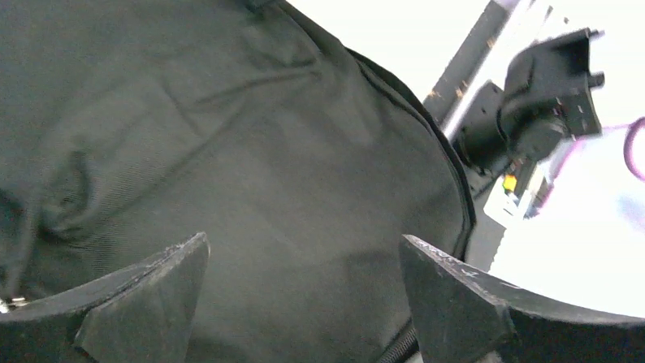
Q: Report the distance the bag at column 170, row 119 lies ahead of the fingertips along the gripper's heading. (in cm)
A: 10.1
Q: Tell me which way, left or right, the TCP should go for the bag at column 170, row 119.
A: left
